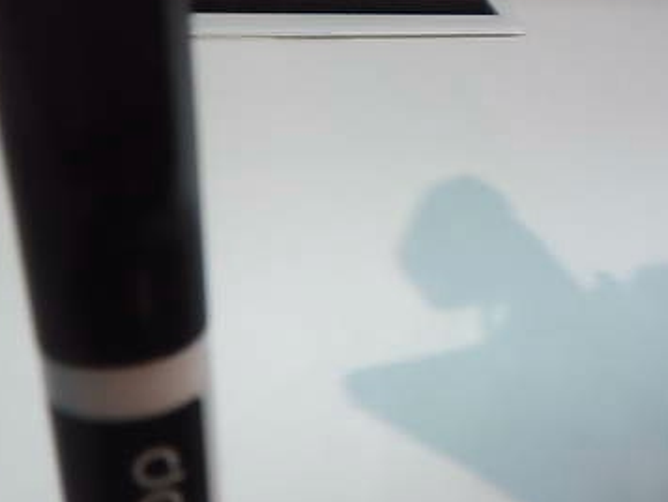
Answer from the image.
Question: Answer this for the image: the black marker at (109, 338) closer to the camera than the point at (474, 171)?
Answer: Yes

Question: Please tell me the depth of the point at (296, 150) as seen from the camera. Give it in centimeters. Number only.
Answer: 32.0

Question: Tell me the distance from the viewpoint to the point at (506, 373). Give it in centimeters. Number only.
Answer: 29.0

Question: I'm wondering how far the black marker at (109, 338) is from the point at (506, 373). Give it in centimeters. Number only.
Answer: 24.3

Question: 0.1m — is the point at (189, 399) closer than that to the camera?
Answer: Yes

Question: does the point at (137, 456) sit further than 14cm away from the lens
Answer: No

